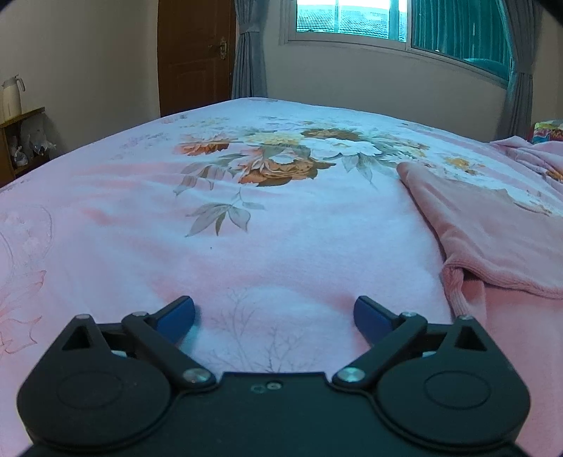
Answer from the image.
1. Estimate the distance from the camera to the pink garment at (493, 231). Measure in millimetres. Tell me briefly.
Around 195 mm.
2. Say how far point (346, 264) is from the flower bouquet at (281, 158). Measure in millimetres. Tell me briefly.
Estimated: 214 mm.
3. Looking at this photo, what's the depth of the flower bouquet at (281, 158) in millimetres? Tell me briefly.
Somewhere near 338 mm.
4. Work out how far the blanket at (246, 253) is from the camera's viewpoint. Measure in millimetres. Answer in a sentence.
The camera is 175 mm from the blanket at (246, 253).
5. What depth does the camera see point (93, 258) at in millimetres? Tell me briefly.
Roughly 166 mm from the viewpoint.
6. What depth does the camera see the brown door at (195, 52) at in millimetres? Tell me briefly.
Looks like 1637 mm.
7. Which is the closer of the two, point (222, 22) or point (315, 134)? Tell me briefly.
Going with point (315, 134).
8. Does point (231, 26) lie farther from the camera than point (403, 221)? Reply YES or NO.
YES
